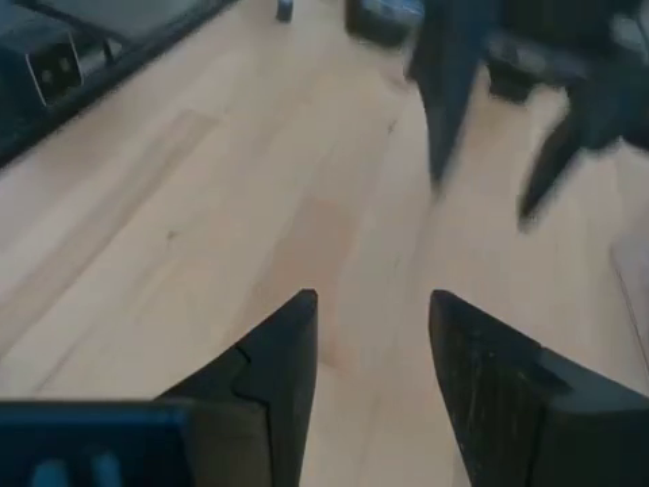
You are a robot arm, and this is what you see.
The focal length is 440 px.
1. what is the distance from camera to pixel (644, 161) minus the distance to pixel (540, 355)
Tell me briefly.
by 16.0 inches
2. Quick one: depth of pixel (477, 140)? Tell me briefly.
Roughly 17.1 inches from the viewpoint.
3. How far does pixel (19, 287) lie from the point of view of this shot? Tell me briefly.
Maybe 9.6 inches.
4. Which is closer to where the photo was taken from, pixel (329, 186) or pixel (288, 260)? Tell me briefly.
Looks like pixel (288, 260).
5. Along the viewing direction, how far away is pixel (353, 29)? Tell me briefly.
8.8 inches from the camera.
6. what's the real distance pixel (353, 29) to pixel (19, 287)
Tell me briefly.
Looks like 9.0 inches.
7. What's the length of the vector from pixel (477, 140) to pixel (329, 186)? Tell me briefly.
Around 7.2 inches.
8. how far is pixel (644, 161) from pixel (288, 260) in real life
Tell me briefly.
Roughly 17.2 inches in a straight line.
